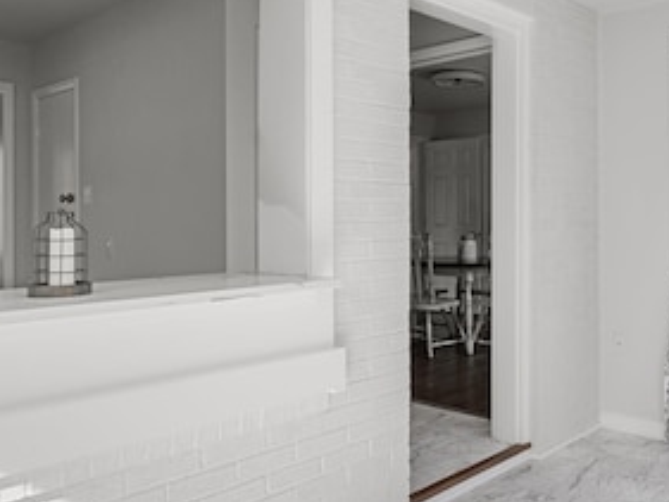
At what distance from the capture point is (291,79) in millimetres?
2540

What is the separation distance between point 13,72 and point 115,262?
7.36 ft

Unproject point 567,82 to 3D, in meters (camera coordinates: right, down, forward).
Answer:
(1.34, -0.97, 3.81)

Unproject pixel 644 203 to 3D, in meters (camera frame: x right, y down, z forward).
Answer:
(1.82, -0.28, 3.87)

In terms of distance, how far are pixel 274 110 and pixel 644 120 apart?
7.78 feet

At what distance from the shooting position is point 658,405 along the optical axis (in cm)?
387

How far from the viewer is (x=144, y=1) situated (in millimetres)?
4107

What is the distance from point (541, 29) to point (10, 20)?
11.6 feet

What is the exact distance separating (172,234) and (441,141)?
5.27 meters

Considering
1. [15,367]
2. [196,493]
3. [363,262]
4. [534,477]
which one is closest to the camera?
[15,367]

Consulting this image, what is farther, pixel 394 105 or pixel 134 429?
pixel 394 105

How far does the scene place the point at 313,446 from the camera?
2613 mm

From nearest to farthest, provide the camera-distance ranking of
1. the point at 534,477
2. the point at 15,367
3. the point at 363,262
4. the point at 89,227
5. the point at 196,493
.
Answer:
the point at 15,367 < the point at 196,493 < the point at 363,262 < the point at 534,477 < the point at 89,227

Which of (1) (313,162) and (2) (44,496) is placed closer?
(2) (44,496)

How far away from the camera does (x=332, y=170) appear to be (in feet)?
8.47

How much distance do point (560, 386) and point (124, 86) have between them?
3.03 m

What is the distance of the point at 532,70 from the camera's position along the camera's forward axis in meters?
3.58

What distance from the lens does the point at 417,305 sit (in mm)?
6139

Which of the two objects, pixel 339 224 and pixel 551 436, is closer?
pixel 339 224

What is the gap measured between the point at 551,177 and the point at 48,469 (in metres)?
2.74

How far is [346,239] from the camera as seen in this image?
270 centimetres

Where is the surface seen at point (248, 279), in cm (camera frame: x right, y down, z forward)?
(-28, 9, 257)

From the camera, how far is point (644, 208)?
3869mm
